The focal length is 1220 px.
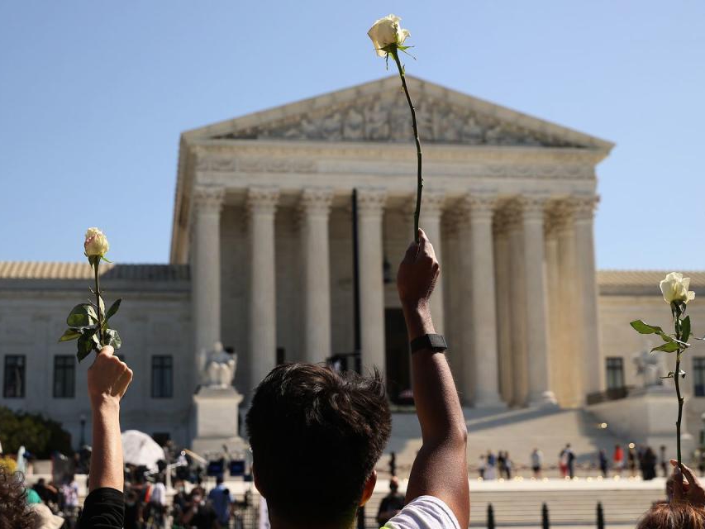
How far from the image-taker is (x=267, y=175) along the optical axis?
6303 cm

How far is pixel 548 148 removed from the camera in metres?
65.4

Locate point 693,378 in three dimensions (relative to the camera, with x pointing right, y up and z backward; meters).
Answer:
(20.78, -6.92, -74.13)

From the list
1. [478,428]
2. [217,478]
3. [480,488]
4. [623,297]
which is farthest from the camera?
[623,297]

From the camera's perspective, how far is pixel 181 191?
7062 cm

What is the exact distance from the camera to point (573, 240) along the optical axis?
67.3 m

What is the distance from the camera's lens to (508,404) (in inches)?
2677

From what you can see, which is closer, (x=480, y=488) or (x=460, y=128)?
(x=480, y=488)

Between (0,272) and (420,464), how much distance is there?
7043cm

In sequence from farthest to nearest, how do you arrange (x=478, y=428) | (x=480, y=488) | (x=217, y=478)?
1. (x=478, y=428)
2. (x=480, y=488)
3. (x=217, y=478)

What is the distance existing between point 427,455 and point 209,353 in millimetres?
54629

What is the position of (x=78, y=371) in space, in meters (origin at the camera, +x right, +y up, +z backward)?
(-15.16, -5.91, -67.24)

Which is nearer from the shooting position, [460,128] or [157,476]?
[157,476]

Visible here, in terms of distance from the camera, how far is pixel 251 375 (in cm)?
6303

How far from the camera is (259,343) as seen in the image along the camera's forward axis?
61905 mm

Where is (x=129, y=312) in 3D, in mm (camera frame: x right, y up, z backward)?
(-12646, -2740, -68996)

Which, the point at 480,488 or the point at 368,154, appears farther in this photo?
the point at 368,154

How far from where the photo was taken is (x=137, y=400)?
67309 millimetres

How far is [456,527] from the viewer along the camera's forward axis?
3.67m

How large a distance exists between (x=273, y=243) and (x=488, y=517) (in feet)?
126

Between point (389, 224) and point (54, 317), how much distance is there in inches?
780

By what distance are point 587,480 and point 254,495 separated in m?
14.7

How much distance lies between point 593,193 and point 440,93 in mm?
9753
